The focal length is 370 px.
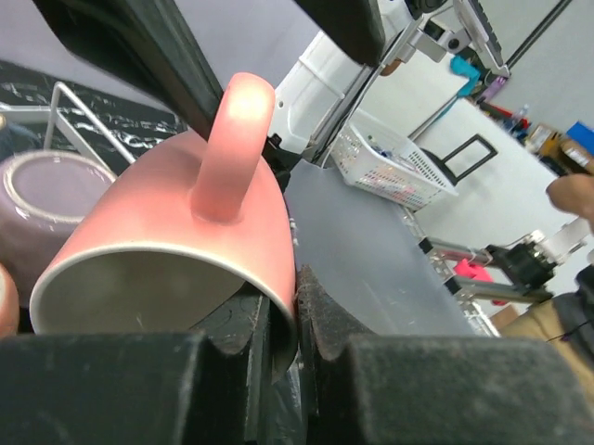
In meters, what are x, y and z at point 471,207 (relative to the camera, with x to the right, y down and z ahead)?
(1.110, -0.108, 2.220)

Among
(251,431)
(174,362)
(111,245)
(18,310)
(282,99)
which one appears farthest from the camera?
(282,99)

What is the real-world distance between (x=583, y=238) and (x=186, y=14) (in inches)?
38.02

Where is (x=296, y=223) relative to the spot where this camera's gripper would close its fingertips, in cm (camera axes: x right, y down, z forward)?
(1.2, -2.0, 46.2)

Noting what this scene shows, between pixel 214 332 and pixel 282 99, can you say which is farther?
pixel 282 99

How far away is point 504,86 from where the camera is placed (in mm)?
2316

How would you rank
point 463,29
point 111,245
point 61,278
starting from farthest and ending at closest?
point 463,29, point 61,278, point 111,245

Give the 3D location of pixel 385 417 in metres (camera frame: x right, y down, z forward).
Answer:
(0.008, 0.016, 0.029)

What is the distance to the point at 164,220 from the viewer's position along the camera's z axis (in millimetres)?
102

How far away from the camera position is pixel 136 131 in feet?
1.85

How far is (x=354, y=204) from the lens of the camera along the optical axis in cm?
78.3

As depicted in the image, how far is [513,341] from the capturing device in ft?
0.11

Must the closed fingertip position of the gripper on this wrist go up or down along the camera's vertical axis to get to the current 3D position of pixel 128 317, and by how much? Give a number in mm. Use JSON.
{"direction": "down", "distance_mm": 20}

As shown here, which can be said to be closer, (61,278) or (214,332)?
(214,332)

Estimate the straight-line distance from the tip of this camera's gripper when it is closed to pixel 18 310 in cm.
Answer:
14.6

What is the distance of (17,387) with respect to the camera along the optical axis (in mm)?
31

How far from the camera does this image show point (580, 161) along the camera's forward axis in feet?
5.96

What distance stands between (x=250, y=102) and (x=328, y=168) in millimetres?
764

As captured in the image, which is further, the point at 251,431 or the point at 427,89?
the point at 427,89

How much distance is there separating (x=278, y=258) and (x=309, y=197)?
59.0cm

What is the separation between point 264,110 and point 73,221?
18.6cm

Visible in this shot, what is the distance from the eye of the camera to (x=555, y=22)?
7.057ft

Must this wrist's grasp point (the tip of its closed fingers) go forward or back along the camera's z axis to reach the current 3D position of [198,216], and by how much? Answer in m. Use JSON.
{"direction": "back", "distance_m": 0.043}

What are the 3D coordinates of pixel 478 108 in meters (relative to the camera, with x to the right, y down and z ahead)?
(1.213, -0.748, 2.322)

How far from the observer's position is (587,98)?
6.462 ft

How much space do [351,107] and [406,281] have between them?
14.77 inches

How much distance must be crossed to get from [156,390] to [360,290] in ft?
1.84
